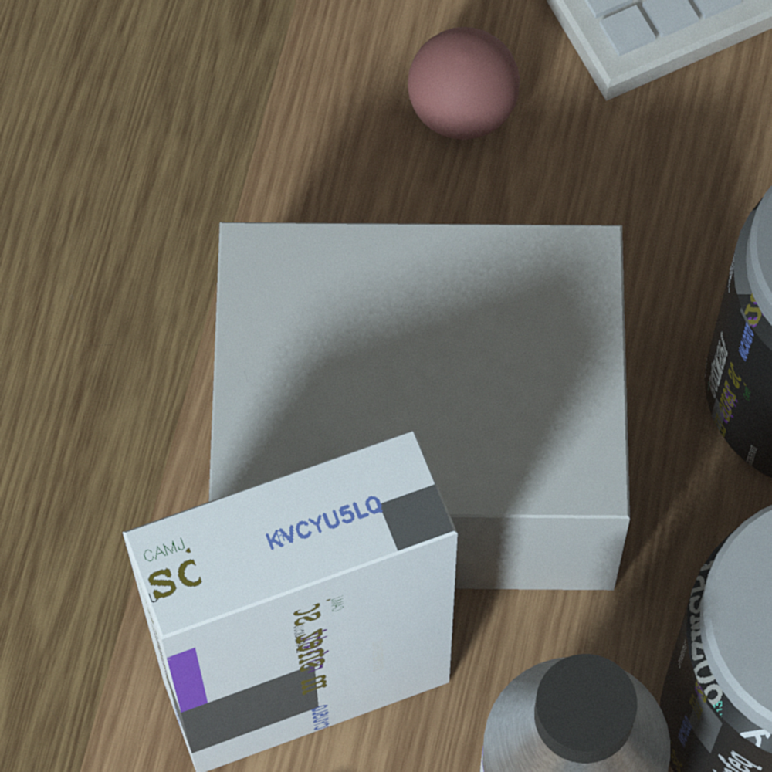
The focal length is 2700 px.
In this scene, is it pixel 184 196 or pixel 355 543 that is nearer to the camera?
pixel 355 543

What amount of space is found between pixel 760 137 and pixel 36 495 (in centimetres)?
71.6

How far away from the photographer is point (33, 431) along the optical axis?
1.662 meters

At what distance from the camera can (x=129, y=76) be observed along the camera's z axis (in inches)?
69.30

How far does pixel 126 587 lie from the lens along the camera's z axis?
1622 mm

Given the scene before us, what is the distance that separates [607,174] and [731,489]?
5.37 inches

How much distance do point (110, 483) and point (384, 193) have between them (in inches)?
25.43

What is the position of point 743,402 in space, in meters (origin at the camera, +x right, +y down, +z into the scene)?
(0.126, 0.006, 0.952)

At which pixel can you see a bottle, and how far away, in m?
(576, 721), 0.796 m

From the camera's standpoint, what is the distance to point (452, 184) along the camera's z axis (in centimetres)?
104.0

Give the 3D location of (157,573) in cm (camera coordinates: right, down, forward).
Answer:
(-6.9, 5.6, 81.4)

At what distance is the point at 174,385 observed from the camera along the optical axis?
5.491 feet

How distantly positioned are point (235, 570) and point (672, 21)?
13.55 inches

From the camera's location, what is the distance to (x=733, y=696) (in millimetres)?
838

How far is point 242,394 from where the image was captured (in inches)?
36.37

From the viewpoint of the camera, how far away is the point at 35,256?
67.28 inches

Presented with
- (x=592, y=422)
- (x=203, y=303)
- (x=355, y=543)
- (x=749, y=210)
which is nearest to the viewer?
(x=355, y=543)

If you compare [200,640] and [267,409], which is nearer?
[200,640]
